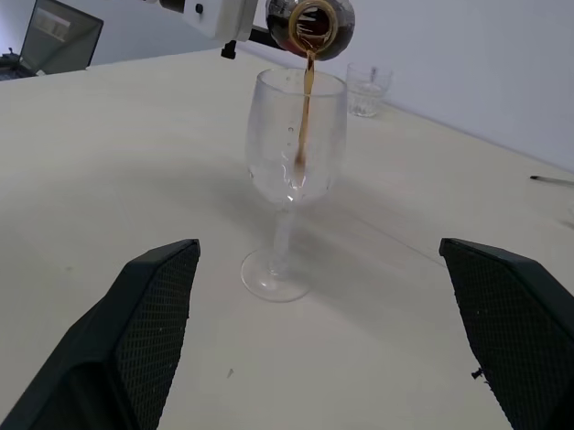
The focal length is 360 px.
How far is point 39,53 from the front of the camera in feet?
3.14

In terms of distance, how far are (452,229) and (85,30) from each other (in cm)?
96.7

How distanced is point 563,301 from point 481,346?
0.078 feet

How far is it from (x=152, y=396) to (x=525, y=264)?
8.1 cm

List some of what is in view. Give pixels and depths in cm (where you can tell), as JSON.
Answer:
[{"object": "drink", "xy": [306, 116], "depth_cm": 22.1}, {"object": "wine glass", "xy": [297, 144]}]

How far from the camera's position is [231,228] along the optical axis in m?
0.36

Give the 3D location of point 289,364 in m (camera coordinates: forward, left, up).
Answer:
(0.251, -0.002, -0.105)

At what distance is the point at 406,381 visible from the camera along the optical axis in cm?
25.1

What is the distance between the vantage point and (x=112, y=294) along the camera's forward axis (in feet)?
0.22

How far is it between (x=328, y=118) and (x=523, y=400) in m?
0.19

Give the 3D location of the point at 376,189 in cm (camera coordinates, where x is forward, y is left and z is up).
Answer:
(46.0, -11.4, 3.2)

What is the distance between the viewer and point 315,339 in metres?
0.27

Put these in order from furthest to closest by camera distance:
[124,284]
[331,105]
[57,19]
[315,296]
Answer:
[57,19]
[315,296]
[331,105]
[124,284]

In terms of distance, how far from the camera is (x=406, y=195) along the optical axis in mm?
458

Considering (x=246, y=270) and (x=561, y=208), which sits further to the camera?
(x=561, y=208)

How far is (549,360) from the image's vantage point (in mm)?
63

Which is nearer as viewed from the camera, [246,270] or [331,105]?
[331,105]

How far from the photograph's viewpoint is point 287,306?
0.966 feet
